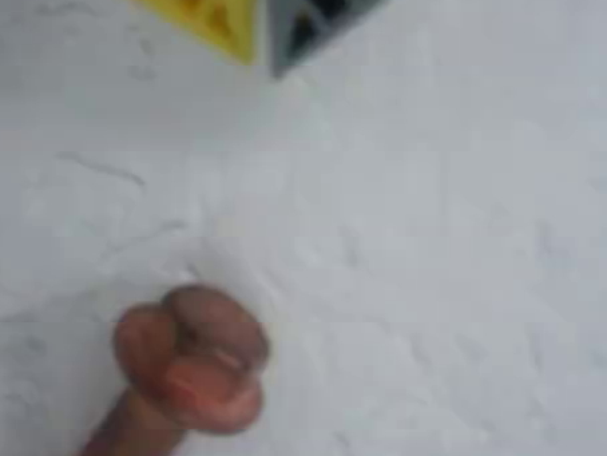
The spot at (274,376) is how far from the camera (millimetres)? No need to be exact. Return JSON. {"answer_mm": 141}
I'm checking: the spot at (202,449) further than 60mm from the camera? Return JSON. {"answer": true}
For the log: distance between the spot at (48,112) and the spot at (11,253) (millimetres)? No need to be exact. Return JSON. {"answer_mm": 33}
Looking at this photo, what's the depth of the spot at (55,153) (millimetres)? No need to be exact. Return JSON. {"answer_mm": 128}
